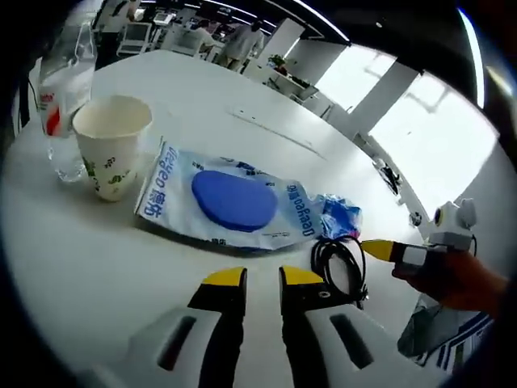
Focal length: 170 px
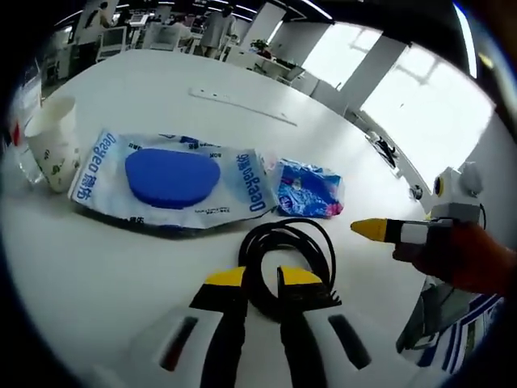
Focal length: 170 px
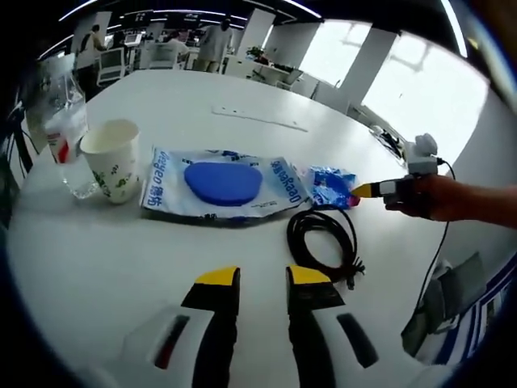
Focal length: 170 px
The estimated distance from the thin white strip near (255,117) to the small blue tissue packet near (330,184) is 0.27 meters.
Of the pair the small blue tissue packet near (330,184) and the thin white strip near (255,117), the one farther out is the thin white strip.
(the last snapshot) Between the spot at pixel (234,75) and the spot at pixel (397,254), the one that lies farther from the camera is the spot at pixel (234,75).
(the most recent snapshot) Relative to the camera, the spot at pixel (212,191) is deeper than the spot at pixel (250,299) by 0.06 meters.
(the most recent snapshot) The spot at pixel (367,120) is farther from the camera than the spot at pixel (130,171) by 1.87 meters.
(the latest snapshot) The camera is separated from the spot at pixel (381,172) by 0.54 meters.
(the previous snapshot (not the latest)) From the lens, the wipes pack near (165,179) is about 0.15 meters away.
